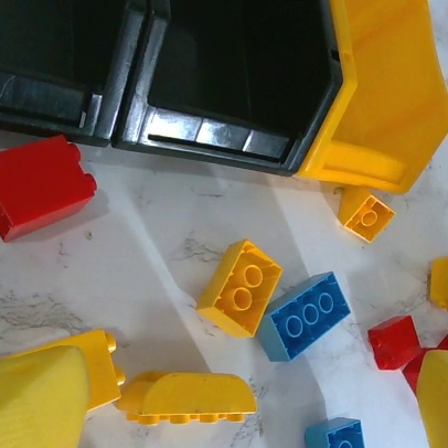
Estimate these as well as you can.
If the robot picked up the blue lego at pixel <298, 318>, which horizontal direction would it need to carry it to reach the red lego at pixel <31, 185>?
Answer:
left
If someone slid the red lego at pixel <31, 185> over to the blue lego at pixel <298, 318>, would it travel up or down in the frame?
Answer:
down
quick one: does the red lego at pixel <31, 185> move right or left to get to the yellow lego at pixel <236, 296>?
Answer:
right
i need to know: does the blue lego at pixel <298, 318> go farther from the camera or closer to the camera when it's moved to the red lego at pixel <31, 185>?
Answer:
closer
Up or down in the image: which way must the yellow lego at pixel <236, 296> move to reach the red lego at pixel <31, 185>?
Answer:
up
